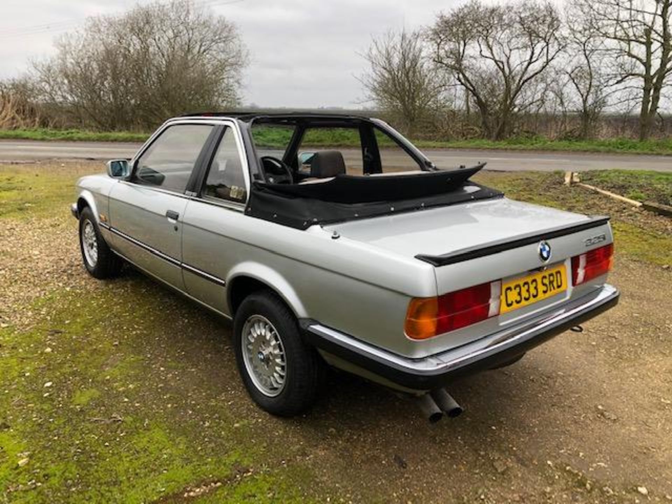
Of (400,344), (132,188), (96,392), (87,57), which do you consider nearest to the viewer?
(400,344)

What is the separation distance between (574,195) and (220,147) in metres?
7.70

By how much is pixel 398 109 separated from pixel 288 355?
20757 millimetres

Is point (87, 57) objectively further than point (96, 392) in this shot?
Yes

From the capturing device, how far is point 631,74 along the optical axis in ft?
65.9

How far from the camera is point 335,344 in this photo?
245 centimetres

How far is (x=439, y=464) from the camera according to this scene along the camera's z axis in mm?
2666

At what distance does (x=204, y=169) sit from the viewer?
352 centimetres

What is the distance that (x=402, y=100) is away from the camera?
72.1ft

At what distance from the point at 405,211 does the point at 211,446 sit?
5.45 ft

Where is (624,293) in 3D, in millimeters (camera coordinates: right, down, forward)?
(2703, 392, 4969)

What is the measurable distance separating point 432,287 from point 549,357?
2.06 m

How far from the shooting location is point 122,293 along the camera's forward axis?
4879mm

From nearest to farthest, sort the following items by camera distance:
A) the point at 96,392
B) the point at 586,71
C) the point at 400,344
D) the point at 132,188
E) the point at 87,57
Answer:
the point at 400,344
the point at 96,392
the point at 132,188
the point at 586,71
the point at 87,57

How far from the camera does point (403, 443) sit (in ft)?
9.29

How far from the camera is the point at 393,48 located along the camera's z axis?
851 inches

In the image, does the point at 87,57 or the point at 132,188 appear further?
the point at 87,57

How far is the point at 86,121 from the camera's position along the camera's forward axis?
26.6 metres

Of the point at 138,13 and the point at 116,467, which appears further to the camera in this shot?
the point at 138,13

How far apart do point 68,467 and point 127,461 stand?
0.27 m

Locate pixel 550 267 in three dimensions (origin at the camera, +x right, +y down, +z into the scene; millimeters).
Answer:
(1097, 78, 2715)

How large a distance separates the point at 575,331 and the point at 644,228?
442 centimetres

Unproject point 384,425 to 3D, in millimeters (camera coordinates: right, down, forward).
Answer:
(273, 977, 2982)
